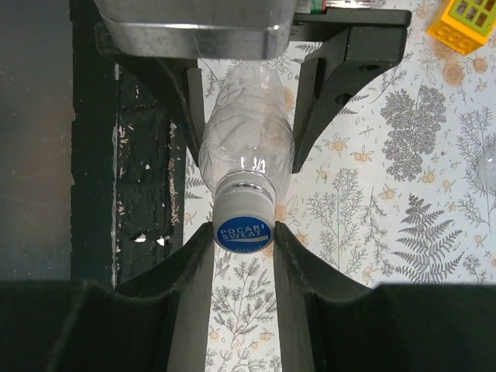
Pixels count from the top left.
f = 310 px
Question: Range to the bottle near 246,150?
A) 3.3 inches B) 6.4 inches
Answer: B) 6.4 inches

Question: Distance, the blue-and-white label near 242,234 to the cap near 243,218 in inches?
Answer: 0.4 inches.

Question: width of the cap in inches?
Answer: 1.1 inches.

Question: For this image, determine the depth of the cap.
A) 5.2 inches B) 1.3 inches C) 2.1 inches D) 3.3 inches
Answer: A) 5.2 inches

Question: please estimate depth for the blue-and-white label
A) 5.5 inches B) 11.2 inches
Answer: A) 5.5 inches

